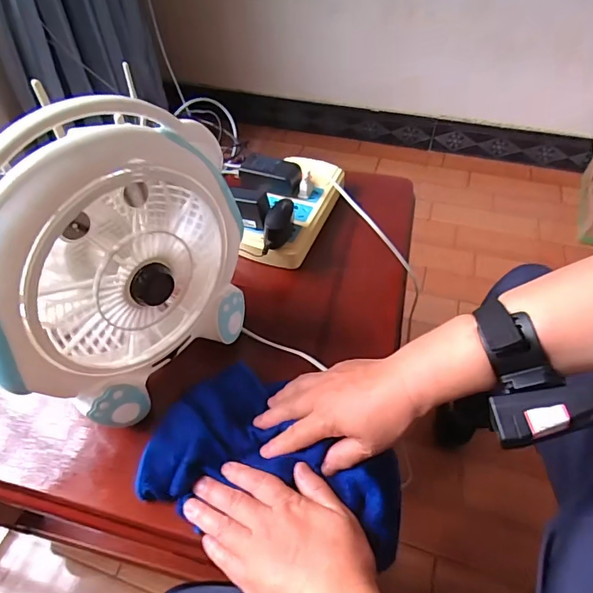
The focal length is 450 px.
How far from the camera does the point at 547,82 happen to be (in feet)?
4.466

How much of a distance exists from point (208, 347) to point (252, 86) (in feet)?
4.658

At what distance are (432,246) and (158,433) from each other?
1.071 m

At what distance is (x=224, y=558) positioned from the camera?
362mm

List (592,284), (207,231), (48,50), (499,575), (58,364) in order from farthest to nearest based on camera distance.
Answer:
1. (48,50)
2. (499,575)
3. (207,231)
4. (58,364)
5. (592,284)

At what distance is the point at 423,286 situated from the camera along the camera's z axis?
1.211 meters

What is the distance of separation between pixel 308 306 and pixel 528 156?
1.391 m

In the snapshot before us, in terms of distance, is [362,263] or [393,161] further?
[393,161]

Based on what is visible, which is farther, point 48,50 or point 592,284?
point 48,50

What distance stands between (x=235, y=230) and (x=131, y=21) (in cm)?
126.9

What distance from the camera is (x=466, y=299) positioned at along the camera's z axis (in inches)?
46.83

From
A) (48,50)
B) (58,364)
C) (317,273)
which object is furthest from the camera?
(48,50)

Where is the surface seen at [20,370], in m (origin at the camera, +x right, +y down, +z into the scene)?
(-0.218, 0.057, 0.353)

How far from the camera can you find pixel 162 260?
0.380 metres

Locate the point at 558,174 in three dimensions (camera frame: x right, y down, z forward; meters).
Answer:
(0.906, -0.425, 1.540)

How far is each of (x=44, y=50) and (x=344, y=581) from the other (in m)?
1.330

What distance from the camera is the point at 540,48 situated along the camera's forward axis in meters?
1.253

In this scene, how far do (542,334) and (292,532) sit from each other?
0.754 feet

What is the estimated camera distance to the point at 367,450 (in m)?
0.374

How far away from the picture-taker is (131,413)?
0.430m

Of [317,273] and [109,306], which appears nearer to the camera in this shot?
[109,306]

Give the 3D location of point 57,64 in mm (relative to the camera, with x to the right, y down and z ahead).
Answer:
(-636, -617, 1137)

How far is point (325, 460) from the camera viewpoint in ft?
1.313
